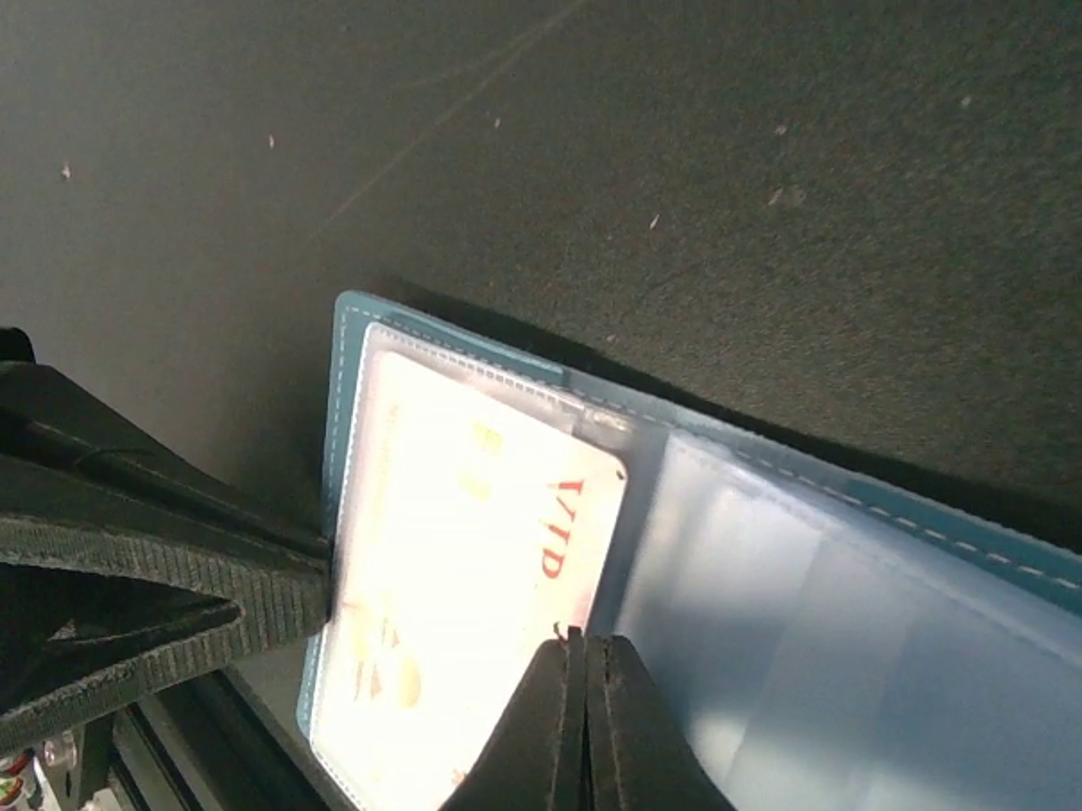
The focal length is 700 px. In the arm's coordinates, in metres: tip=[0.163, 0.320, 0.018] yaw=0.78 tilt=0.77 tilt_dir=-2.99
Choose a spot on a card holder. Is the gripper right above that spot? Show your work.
Card holder: pixel (873, 661)
Where the gripper would land: (607, 665)
Error right in the image ≈ 0.035 m
Error up in the image ≈ 0.007 m
Image right, in the arm's axes = (cos(yaw), sin(yaw)) = (cos(0.78), sin(0.78)) = (0.711, 0.703)
Image up, in the arm's axes = (-sin(yaw), cos(yaw)) = (-0.703, 0.711)
Move = error right * image right + error up * image up = 0.035 * (0.711, 0.703) + 0.007 * (-0.703, 0.711) = (0.020, 0.030) m
New position = tip + move = (0.163, 0.320) + (0.020, 0.030) = (0.183, 0.350) m
Distance to move = sqrt(0.020^2 + 0.030^2) = 0.036 m
Lined up (within 0.02 m)? 0.036 >= 0.02, so no
